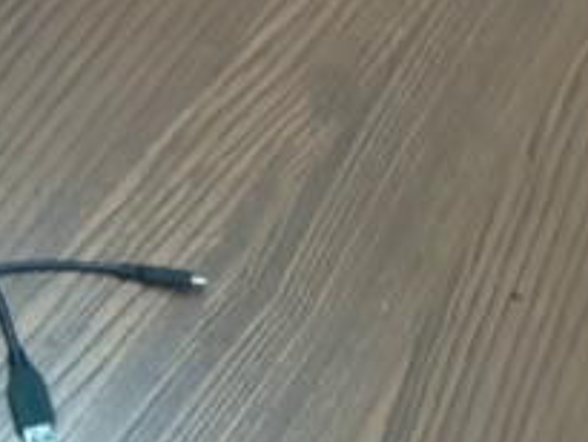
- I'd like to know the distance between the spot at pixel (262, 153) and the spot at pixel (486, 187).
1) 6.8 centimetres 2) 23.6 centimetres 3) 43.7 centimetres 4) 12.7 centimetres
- 4
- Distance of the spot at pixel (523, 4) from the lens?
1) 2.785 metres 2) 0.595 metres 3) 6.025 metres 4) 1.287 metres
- 2
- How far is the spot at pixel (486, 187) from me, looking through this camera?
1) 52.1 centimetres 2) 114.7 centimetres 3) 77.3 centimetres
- 1
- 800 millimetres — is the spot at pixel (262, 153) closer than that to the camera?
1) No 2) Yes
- 2
